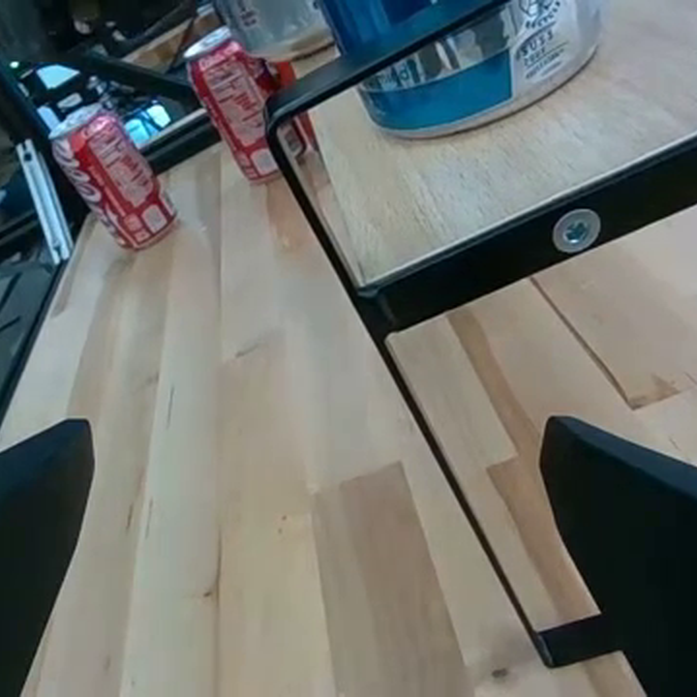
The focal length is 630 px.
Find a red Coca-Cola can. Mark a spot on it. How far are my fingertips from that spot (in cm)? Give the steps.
Where the fingertips would meet: pixel (333, 457), depth: about 10.9 cm
Red Coca-Cola can: pixel (99, 155), depth: about 55.6 cm
Forward = object depth - fingertip depth = 55.6 - 10.9 = 44.7 cm
Right of the fingertips: about -16.4 cm
Down from the fingertips: about -19.1 cm
Distance = sqrt(forward^2 + right^2 + down^2) = sqrt(44.7^2 + (-16.4)^2 + (-19.1)^2) = 51.3 cm
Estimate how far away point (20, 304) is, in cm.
67.1
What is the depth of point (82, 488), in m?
0.101
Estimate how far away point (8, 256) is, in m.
0.824
